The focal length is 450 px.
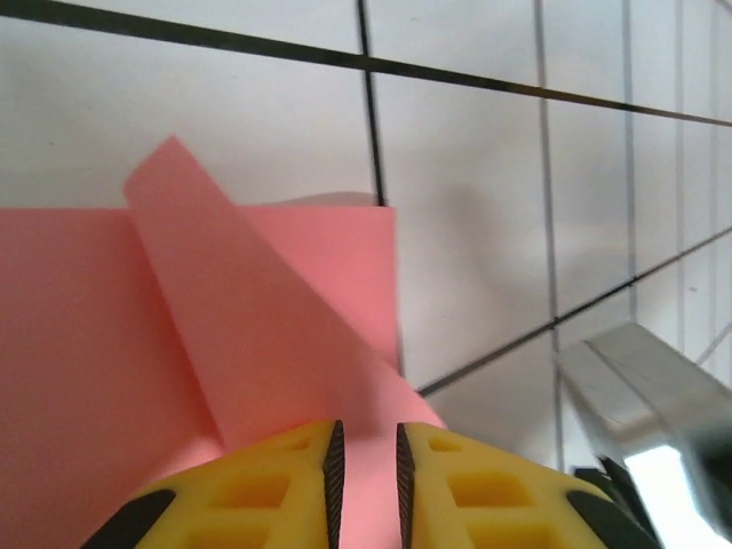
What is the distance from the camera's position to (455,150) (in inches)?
5.97

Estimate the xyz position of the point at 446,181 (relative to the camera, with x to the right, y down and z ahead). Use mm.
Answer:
(27, -32, 149)

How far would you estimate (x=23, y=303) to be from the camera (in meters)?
0.076

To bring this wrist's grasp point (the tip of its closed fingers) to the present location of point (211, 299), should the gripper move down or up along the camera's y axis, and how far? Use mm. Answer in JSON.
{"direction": "up", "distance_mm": 30}

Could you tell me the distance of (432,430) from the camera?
0.084 m

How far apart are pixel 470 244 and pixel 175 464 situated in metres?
0.113

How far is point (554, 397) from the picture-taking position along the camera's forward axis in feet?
0.679

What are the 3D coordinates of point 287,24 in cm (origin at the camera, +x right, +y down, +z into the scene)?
(-1.8, -6.1, 10.8)

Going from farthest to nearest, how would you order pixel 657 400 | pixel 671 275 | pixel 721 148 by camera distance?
pixel 721 148 > pixel 671 275 > pixel 657 400

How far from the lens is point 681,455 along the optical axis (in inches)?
3.55

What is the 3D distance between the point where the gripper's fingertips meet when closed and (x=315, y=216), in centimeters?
5.5

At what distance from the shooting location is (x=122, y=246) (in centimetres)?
8.6

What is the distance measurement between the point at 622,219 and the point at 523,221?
10.9cm

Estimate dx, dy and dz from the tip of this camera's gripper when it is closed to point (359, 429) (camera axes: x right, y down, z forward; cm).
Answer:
(-0.2, -0.1, 0.6)

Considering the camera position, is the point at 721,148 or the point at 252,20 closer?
the point at 252,20

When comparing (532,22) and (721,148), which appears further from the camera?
(721,148)

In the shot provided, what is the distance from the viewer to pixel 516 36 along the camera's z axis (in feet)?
0.569

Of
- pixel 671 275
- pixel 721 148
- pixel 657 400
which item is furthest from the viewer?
pixel 721 148

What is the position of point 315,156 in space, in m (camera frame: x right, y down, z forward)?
(-0.012, -0.031, 0.114)

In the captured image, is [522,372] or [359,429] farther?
[522,372]

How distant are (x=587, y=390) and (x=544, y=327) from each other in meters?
0.100

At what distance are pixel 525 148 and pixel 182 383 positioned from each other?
15.4 cm

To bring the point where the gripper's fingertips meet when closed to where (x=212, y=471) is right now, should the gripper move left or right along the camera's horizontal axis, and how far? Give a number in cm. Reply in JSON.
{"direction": "left", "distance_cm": 2.5}

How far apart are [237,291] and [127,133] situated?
0.123ft

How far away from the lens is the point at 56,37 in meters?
0.078

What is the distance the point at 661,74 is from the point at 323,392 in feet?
1.046

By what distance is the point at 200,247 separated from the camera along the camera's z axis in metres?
0.083
